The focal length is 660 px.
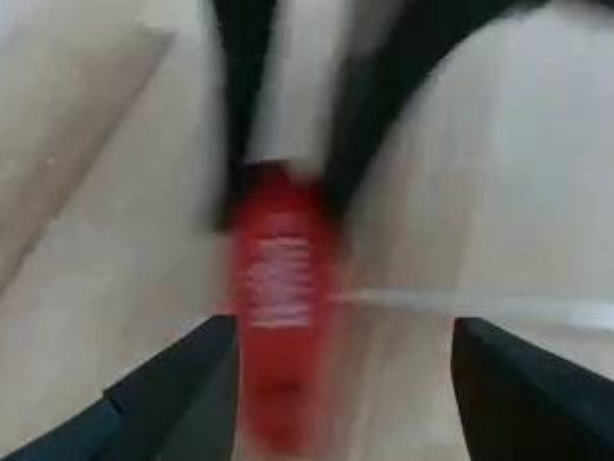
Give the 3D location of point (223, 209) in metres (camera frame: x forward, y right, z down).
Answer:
(0.165, -0.021, -0.005)

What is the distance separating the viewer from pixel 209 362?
0.280ft

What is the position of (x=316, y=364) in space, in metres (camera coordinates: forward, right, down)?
(0.143, 0.002, 0.029)

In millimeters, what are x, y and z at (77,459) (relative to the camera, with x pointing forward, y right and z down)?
(60, -21, 21)

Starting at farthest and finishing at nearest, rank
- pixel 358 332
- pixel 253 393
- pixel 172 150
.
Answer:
1. pixel 172 150
2. pixel 358 332
3. pixel 253 393

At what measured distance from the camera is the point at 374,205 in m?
0.19

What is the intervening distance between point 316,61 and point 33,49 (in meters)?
0.10

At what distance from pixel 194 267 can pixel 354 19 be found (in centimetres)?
7.9

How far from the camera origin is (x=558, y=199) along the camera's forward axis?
0.647ft

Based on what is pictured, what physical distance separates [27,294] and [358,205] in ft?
0.31

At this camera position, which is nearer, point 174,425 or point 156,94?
point 174,425

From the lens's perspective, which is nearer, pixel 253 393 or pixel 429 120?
pixel 253 393

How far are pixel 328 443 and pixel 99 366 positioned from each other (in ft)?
0.19

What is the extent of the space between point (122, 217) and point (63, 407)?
0.187 feet

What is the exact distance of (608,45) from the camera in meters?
0.24

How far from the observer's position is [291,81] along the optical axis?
0.22m

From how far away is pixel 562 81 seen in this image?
22.9 cm

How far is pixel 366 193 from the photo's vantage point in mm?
195

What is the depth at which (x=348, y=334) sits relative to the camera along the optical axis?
0.17m

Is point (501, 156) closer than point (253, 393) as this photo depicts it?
No

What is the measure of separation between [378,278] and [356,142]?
0.04 meters

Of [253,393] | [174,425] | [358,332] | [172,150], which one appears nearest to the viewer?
[174,425]

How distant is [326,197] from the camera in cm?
15.8
